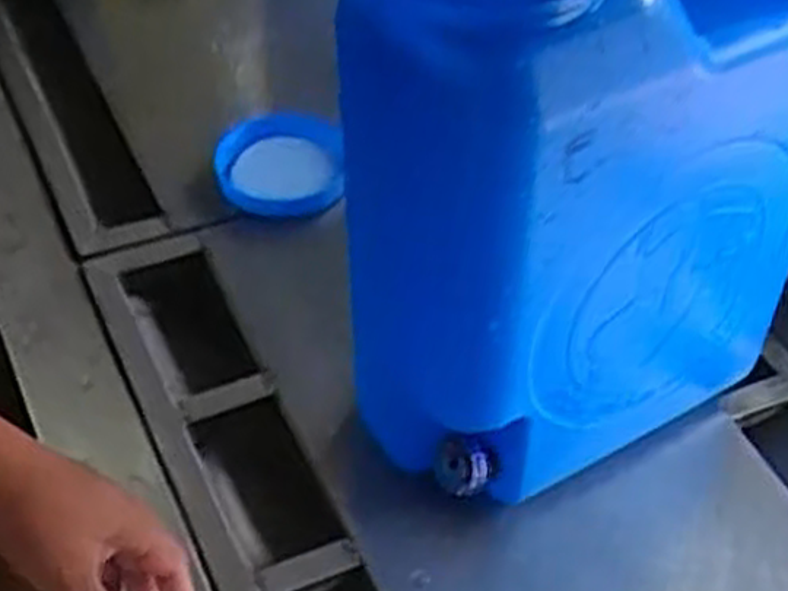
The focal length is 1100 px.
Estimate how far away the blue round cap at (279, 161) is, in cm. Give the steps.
Edges: (213, 167), (343, 167)
True span ~ 12.6 cm
Apparent span = 343 - 213 = 130 px
Depth = focal length * true span / apparent span = 1100 * 12.6 / 130 = 106.6 cm
